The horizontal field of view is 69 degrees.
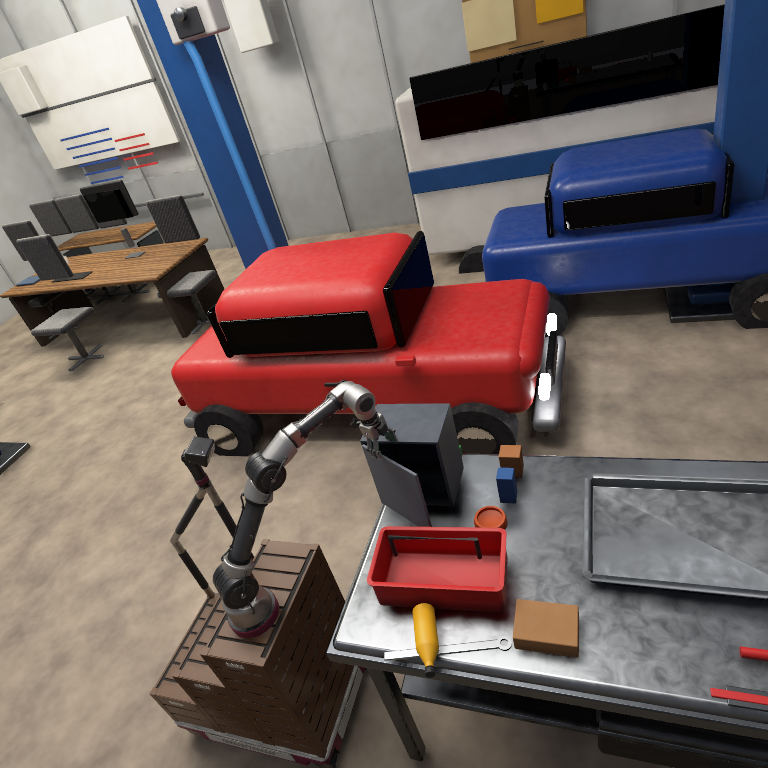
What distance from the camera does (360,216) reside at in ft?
25.351

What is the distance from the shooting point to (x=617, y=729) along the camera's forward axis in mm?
1839

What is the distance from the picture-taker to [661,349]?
4.095 meters

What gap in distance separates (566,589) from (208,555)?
244.3 cm

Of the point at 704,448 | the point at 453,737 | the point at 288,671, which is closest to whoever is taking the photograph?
the point at 288,671

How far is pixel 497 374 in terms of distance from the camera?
10.594 feet

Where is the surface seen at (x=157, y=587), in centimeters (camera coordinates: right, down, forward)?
(-136.8, 122.9, 338.6)

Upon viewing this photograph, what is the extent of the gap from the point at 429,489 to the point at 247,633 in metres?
0.845

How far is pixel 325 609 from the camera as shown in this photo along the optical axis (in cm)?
226.7

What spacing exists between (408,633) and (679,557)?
2.908 feet

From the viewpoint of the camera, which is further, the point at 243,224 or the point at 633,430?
the point at 243,224

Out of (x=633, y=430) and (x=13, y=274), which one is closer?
(x=633, y=430)

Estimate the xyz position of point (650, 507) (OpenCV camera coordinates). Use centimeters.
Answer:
(92.2, 42.7, 193.8)

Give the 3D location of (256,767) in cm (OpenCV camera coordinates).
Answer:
(-55.1, 165.6, 242.0)

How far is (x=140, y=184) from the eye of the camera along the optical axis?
27.666 ft

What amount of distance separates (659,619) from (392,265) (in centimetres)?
245.0

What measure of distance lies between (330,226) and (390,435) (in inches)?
254.75

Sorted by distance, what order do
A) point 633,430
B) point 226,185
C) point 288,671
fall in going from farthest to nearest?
point 226,185 → point 633,430 → point 288,671

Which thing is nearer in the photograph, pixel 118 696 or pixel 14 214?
pixel 118 696

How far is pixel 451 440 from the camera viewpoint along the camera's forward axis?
2.135 metres

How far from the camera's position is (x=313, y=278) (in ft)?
11.410

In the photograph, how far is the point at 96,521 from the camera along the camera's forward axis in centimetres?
403.2

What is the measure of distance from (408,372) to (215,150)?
2.219 meters
